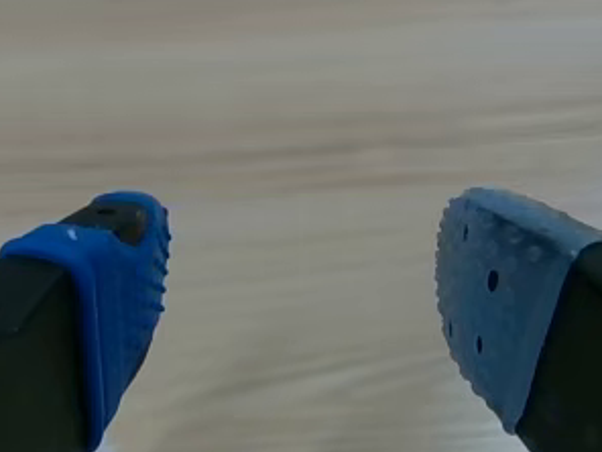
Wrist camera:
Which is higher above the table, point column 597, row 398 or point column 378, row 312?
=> point column 597, row 398
